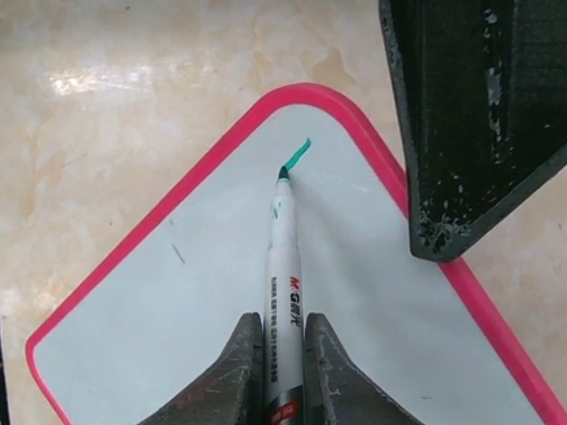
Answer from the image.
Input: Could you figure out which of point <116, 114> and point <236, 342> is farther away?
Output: point <116, 114>
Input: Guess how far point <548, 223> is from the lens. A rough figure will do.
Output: 408 mm
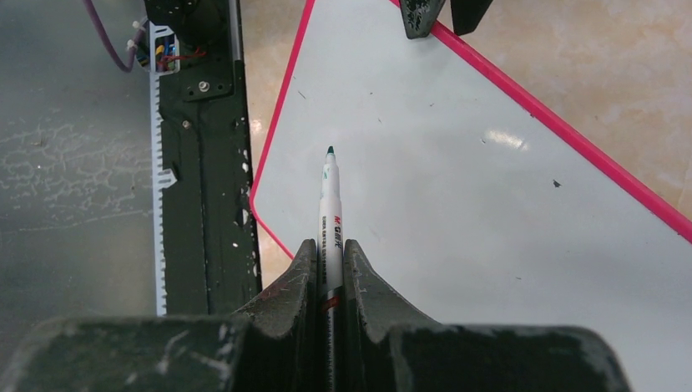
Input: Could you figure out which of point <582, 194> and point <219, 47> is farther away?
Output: point <219, 47>
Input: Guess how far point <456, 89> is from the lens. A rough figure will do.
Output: 200 mm
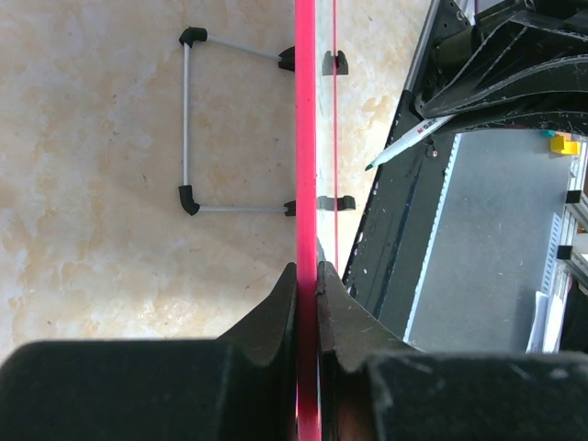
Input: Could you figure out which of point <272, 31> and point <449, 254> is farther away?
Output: point <449, 254>
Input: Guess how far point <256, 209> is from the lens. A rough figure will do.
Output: 372 mm
